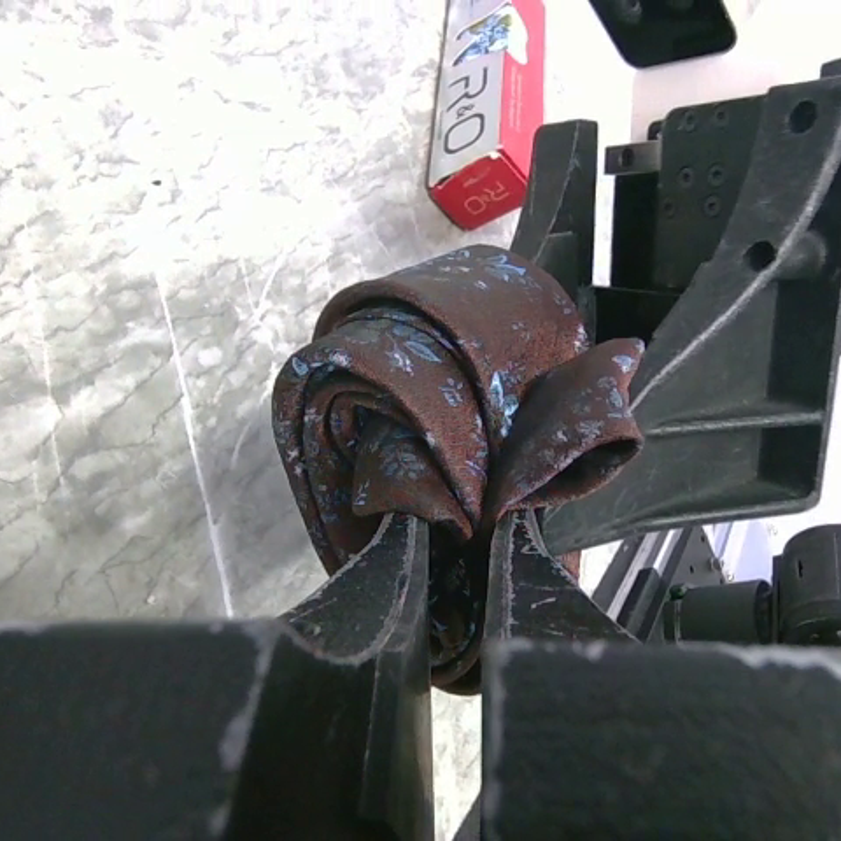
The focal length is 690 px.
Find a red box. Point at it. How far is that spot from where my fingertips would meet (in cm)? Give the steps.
Where the fingertips would meet: pixel (474, 506), depth: about 14.9 cm
Red box: pixel (491, 77), depth: about 37.4 cm
Ahead = object depth - fingertip depth = 37.4 - 14.9 = 22.5 cm
Right of the fingertips: about 0.0 cm
Down from the fingertips: about -20.8 cm
Distance = sqrt(ahead^2 + right^2 + down^2) = sqrt(22.5^2 + 0.0^2 + (-20.8)^2) = 30.6 cm
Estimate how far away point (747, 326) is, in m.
0.164
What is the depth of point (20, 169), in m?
0.202
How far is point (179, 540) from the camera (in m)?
0.211
